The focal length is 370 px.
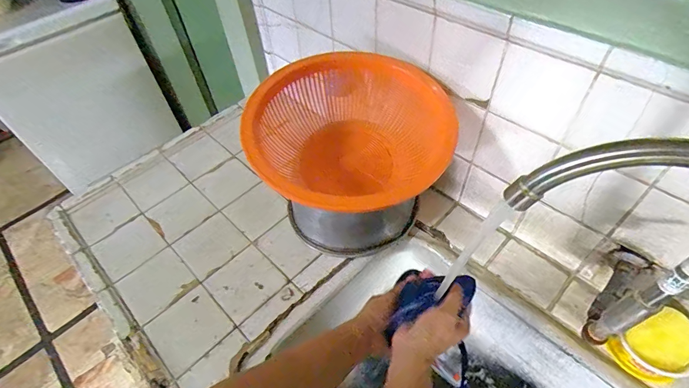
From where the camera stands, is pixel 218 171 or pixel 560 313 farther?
pixel 218 171

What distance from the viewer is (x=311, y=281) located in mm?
629

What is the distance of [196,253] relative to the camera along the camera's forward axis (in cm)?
67.8

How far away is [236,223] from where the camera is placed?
0.718 m

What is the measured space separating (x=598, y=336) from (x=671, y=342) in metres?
0.130

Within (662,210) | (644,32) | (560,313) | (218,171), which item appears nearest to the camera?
(644,32)

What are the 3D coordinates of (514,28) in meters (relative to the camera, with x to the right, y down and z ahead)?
(0.208, -0.202, 0.455)

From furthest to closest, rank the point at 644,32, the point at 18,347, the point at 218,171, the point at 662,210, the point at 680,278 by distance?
the point at 18,347, the point at 218,171, the point at 662,210, the point at 644,32, the point at 680,278

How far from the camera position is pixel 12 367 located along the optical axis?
54.46 inches

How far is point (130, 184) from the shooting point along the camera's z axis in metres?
0.811

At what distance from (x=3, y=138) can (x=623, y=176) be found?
2833mm

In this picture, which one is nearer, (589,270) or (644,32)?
(644,32)

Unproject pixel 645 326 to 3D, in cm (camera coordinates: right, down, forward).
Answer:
(39.8, 17.5, 49.3)

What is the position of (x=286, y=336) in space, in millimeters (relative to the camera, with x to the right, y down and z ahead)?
(-91, 222, 581)

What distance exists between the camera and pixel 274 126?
0.599m

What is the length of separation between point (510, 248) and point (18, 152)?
259.5cm

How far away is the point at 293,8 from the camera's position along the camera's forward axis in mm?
739

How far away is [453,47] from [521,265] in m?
0.372

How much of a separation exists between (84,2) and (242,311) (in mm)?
1323

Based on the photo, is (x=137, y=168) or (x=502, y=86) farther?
(x=137, y=168)

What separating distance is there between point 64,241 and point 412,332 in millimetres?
671

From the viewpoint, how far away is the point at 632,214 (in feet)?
1.583

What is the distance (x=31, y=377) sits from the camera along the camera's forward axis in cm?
132.1
